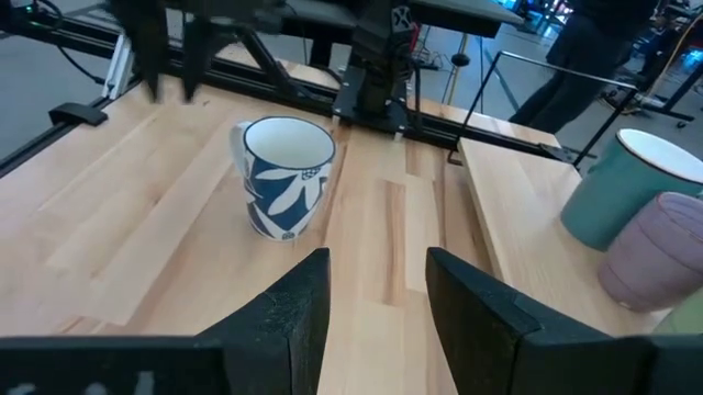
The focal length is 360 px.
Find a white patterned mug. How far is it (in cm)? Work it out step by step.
Location: (281, 146)
Edge pixels: (276, 118), (302, 231)
Size in pixels = sqrt((302 - 276)**2 + (231 - 118)**2) = 116 px
Real size ~ 11.9 cm
Depth = focal length * real size / size in pixels = 360 * 11.9 / 116 = 36.9 cm
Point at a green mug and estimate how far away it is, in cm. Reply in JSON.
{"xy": [645, 166], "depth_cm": 35.2}
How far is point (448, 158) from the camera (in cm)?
58.0
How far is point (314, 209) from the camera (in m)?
0.364
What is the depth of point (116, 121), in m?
0.465
